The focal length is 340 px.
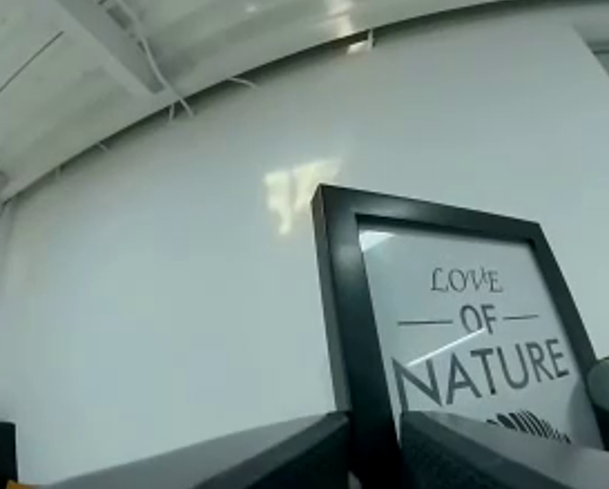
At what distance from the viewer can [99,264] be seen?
1.75 meters

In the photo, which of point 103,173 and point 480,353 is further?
point 103,173

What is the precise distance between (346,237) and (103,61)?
1.92m

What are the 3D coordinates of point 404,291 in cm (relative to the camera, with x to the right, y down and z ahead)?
(3.7, 1.8, 12.2)

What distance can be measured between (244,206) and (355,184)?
1.616ft

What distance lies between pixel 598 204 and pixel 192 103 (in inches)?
80.95

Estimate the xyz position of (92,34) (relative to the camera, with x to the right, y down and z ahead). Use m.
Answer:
(-1.022, -0.964, 1.349)

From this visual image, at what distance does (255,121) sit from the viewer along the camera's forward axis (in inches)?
63.70

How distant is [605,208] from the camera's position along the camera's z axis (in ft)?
2.83

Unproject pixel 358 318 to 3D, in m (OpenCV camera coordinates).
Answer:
(0.018, 0.026, 0.114)

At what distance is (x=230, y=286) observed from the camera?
1.34 metres

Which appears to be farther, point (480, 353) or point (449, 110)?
point (449, 110)

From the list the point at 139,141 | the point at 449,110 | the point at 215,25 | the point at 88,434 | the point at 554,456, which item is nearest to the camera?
the point at 554,456

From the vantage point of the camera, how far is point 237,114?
5.555 ft

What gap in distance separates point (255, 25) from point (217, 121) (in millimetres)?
536

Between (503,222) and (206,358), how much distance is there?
1.31 metres

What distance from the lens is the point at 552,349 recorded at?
0.12 metres

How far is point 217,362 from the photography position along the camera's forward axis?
1.25m

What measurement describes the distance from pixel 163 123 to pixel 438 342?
2.17m

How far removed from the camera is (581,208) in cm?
90.1

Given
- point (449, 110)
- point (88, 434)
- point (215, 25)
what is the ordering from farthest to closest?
point (215, 25), point (88, 434), point (449, 110)

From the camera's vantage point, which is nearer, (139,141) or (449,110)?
(449,110)

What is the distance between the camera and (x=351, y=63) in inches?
59.98
